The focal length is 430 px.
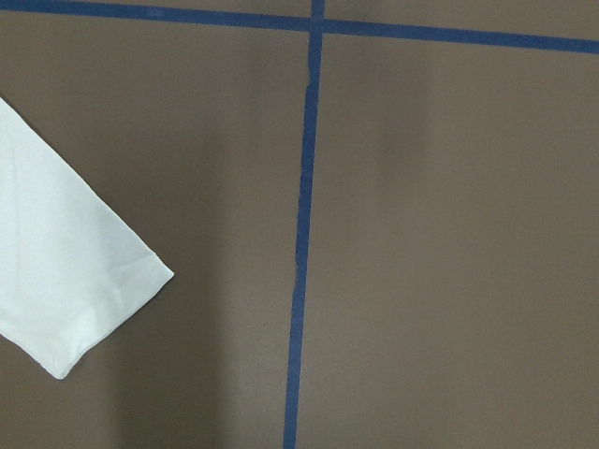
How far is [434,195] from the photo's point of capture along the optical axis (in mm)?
336

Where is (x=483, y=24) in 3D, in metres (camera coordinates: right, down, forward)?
(0.138, -0.150, 0.326)

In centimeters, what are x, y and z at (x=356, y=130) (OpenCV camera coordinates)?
(4.2, -7.1, 33.0)

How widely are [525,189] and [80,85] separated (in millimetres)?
348

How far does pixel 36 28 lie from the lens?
318 mm

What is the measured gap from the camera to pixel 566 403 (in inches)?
13.90

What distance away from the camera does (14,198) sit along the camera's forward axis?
327mm

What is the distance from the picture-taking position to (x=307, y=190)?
0.33m

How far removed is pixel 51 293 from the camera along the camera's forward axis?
33.2 cm

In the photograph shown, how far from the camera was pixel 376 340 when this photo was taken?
13.54 inches

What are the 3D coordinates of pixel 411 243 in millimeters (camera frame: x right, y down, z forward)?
(86, 16, 338)

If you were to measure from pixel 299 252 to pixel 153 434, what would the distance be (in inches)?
7.37

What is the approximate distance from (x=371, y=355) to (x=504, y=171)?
0.18 metres

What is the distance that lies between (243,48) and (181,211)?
0.432 ft

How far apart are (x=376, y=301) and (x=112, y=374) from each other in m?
0.22

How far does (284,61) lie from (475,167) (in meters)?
0.17

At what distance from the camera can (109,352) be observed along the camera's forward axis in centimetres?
33.9

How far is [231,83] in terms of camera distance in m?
0.33
